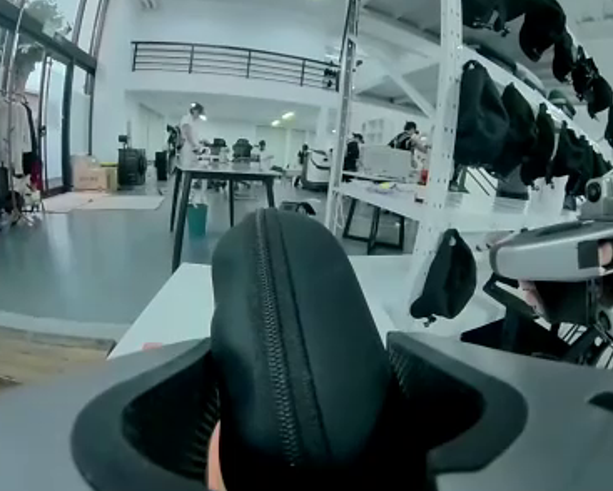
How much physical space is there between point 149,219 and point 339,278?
3.242 metres

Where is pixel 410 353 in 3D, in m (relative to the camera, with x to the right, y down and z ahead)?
(0.039, 0.041, 0.090)

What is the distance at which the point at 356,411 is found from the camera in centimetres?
7.8

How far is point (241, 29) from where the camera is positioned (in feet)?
13.671

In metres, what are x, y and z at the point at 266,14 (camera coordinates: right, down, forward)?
(-0.832, -4.910, 4.057)

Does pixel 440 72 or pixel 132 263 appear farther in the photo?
pixel 132 263

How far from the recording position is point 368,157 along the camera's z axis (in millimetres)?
2486

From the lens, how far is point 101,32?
3.061 m

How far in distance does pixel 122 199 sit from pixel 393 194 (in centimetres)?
410.4

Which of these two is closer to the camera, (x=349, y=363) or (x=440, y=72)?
(x=349, y=363)

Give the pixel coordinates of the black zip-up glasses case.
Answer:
(293, 356)

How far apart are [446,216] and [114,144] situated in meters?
5.837

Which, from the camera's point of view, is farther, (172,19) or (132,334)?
(172,19)

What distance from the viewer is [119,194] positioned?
360.9 centimetres

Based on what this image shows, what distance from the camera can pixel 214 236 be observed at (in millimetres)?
2425

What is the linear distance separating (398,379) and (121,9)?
6.912 meters

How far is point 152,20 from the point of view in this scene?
11.904 ft

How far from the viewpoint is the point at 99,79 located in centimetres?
345.4
